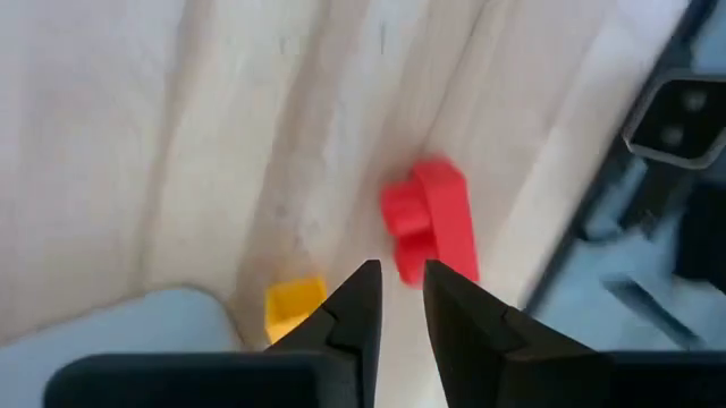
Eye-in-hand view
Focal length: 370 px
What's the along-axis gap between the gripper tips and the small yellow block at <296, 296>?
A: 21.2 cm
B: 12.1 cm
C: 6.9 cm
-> C
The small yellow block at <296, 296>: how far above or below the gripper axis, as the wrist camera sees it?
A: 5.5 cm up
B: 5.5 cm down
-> B
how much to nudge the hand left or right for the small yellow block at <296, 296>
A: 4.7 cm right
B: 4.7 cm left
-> B
